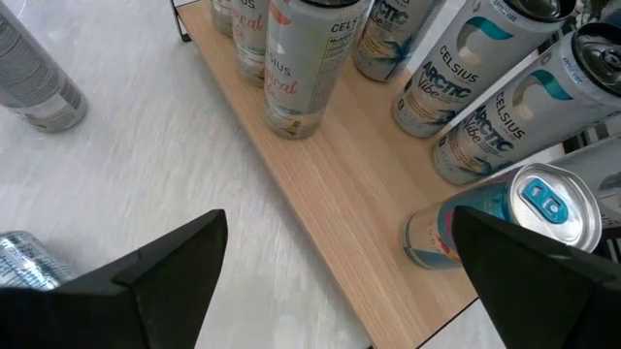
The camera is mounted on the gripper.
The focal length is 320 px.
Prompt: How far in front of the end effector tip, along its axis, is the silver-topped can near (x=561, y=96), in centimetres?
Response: About 9.5 centimetres

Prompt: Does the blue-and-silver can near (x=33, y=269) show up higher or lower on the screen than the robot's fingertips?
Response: Lower

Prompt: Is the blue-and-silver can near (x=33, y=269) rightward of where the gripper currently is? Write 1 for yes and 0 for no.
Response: 0

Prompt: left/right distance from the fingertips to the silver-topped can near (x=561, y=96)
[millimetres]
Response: Right by 140 millimetres

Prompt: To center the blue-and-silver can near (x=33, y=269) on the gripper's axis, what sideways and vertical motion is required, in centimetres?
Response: Left by 21.5 centimetres and down by 9.3 centimetres

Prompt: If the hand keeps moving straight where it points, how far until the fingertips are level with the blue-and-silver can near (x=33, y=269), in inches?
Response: About 3.7 inches

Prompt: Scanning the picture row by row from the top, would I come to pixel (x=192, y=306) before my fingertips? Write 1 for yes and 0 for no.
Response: 0

